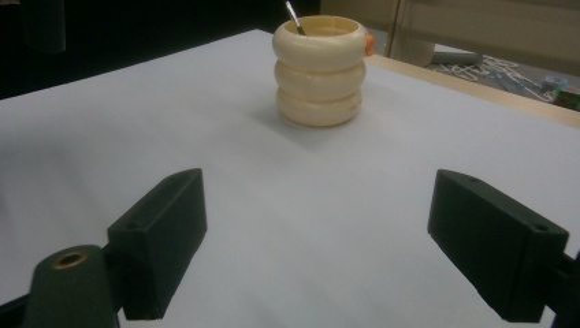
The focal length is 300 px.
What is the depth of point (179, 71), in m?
0.467
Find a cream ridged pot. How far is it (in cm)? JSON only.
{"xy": [319, 70], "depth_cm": 29.4}
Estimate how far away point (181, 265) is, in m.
0.080
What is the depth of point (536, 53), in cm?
123.5
